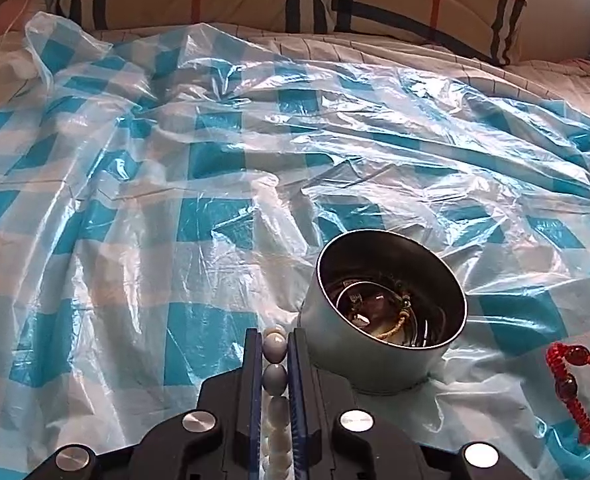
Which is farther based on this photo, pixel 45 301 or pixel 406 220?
pixel 406 220

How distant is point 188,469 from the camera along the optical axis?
2.66 inches

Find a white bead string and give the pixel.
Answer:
[274,371]

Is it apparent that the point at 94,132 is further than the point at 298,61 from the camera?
No

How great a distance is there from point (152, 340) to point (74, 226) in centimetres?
13.6

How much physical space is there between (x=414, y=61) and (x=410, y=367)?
71.9 centimetres

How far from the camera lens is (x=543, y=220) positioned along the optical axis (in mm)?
373

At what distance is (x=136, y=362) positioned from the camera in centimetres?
20.5

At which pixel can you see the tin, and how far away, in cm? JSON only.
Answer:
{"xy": [383, 317], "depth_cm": 25.7}

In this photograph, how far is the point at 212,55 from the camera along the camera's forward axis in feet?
2.05

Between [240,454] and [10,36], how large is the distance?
2.892 feet

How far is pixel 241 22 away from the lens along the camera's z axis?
782mm

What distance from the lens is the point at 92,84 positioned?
1.715ft

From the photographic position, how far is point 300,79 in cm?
63.5

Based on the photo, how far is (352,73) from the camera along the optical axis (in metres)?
0.69

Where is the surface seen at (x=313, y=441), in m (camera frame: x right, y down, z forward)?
(0.004, 0.040, 0.075)

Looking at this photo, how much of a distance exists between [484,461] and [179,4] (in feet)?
2.97

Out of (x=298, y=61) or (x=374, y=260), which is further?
(x=298, y=61)

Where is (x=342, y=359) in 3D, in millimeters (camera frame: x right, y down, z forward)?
(27, 67, 223)

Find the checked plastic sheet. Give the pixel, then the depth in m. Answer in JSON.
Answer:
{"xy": [5, 219], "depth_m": 0.261}
